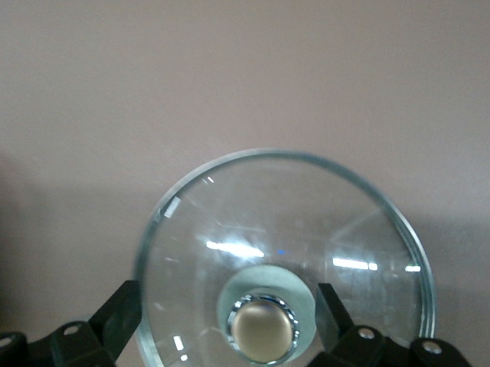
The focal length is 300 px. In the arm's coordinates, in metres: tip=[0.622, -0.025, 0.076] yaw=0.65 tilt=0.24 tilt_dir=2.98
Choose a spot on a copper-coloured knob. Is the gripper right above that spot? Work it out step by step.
Copper-coloured knob: at (263, 329)
Where the gripper would land: (242, 281)
Offset right in the image ≈ 0.016 m
Offset up in the image ≈ -0.024 m
Image right, in the arm's axes = (cos(yaw), sin(yaw)) = (cos(0.65), sin(0.65)) = (0.796, 0.605)
Image up, in the arm's axes = (-sin(yaw), cos(yaw)) = (-0.605, 0.796)
Move = offset right × image right + offset up × image up = 0.016 × (0.796, 0.605) + (-0.024) × (-0.605, 0.796) = (0.027, -0.009) m
New position = tip + move = (0.622, -0.025) + (0.027, -0.009) = (0.649, -0.034) m
Distance to move = √(0.027² + (-0.009)²) = 0.028 m
Lined up (within 0.02 m)? 0.028 ≥ 0.02, so no
